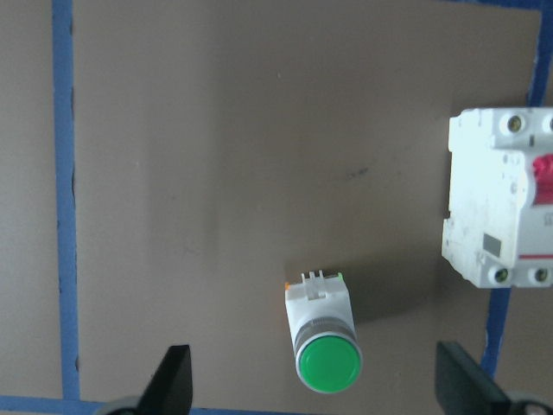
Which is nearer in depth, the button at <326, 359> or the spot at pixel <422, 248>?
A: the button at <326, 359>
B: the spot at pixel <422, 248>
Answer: A
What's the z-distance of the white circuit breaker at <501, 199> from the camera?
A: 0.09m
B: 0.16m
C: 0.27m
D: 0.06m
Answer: B
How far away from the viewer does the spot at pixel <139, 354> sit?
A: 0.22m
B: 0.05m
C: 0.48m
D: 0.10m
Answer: A
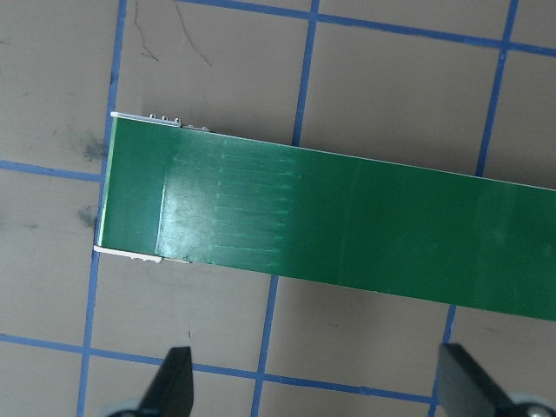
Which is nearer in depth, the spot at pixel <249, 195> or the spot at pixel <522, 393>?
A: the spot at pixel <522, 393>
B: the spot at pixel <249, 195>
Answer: B
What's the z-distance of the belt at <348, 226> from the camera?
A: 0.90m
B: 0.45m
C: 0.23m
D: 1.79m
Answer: B
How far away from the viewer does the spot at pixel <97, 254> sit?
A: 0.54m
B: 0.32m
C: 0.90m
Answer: A
